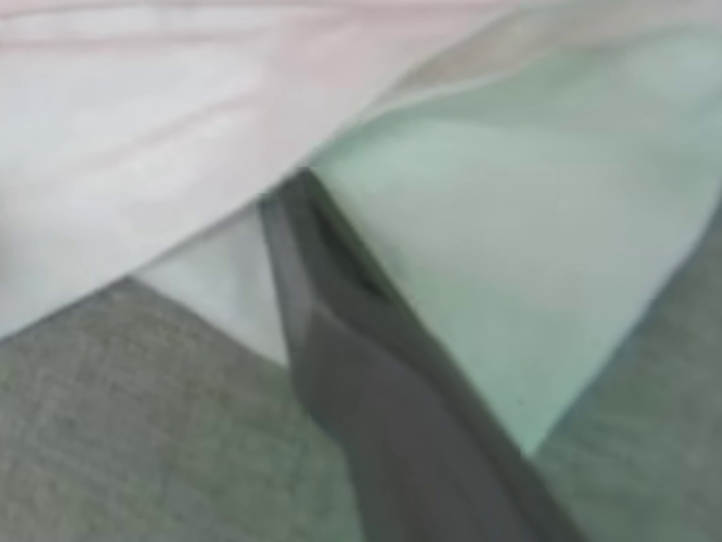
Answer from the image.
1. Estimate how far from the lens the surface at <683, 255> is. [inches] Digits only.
4.5
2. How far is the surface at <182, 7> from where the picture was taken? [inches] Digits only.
4.1
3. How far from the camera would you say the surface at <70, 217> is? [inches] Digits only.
4.0
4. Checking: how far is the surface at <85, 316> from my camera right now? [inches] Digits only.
4.2
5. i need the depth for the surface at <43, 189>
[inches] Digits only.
4.0
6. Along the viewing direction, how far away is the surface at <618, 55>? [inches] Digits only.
4.3
